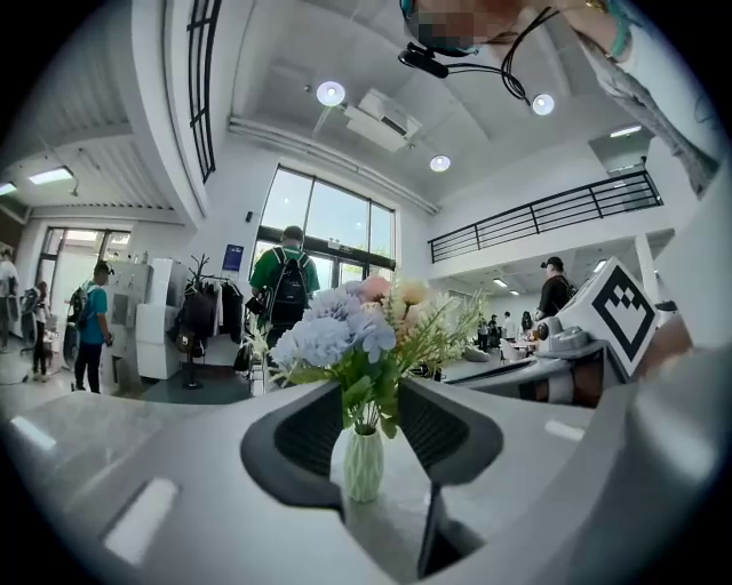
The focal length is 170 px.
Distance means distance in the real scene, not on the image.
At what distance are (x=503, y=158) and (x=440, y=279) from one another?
4072mm

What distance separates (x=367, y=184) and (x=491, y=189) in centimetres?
337.5

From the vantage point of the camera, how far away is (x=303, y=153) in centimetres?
311.6

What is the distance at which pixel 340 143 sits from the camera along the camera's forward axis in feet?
11.92

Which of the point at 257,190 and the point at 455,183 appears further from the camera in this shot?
the point at 455,183

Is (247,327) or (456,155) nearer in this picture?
(247,327)

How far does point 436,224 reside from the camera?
5.16m

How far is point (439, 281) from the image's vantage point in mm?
5370

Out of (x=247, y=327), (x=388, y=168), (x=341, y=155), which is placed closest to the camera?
(x=247, y=327)

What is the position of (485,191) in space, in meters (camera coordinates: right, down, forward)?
(3.226, -2.871, 3.786)

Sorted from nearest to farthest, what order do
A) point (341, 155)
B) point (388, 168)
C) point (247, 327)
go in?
point (247, 327), point (341, 155), point (388, 168)

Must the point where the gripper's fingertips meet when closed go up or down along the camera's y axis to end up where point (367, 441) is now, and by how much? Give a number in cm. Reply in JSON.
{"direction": "down", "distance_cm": 13.6}

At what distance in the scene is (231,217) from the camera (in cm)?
244.6

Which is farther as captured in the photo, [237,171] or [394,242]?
[394,242]

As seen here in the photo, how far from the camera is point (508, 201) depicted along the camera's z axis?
3.28 m

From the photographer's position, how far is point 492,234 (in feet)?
12.14

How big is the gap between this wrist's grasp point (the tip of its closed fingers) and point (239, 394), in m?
2.46

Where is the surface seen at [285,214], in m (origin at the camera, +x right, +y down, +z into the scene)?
(-1.748, -1.726, 3.260)

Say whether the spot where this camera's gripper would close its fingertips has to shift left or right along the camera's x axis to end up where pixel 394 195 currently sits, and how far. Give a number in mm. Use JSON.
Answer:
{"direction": "right", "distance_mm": 756}

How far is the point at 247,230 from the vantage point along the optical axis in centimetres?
261.2

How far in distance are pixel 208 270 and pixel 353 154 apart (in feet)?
14.10

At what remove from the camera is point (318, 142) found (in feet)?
10.79

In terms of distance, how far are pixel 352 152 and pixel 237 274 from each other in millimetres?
4111

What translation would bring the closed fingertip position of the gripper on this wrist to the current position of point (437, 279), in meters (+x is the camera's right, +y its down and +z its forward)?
(2.185, -0.564, 5.120)

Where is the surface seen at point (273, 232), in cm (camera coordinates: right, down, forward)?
(-187.2, -125.8, 308.5)

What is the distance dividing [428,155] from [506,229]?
118.15 inches

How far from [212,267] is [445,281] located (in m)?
6.13
